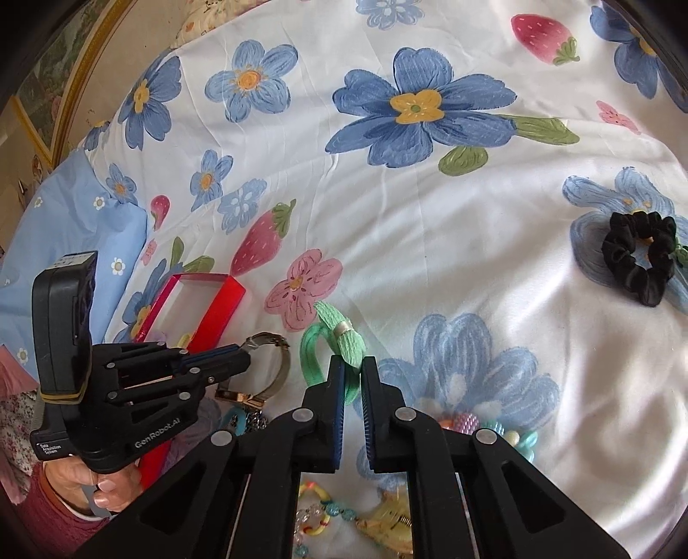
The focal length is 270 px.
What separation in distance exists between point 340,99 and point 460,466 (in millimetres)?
465

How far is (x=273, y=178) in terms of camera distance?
37.7cm

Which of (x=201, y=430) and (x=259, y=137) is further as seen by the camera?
(x=259, y=137)

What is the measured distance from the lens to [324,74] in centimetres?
31.7

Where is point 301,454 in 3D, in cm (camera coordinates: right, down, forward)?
(-1.3, 4.4, 6.3)

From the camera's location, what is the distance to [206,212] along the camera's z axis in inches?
17.05

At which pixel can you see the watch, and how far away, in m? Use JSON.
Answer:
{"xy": [275, 374], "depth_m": 0.190}

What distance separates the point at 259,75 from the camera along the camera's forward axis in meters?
0.322

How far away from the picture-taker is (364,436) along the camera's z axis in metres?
0.134

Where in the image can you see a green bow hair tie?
(329,340)

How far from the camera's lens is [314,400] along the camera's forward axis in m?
0.088

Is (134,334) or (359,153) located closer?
(359,153)

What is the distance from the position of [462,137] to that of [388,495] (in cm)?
33.0

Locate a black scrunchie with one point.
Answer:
(639, 254)

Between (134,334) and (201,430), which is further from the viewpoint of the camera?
(134,334)

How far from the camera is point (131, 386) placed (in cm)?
13.5

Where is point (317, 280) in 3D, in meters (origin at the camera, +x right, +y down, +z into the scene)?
(-0.026, -0.012, 0.219)

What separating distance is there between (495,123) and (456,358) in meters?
0.281

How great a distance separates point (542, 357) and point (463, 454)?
0.083m

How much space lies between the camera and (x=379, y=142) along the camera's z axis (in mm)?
306
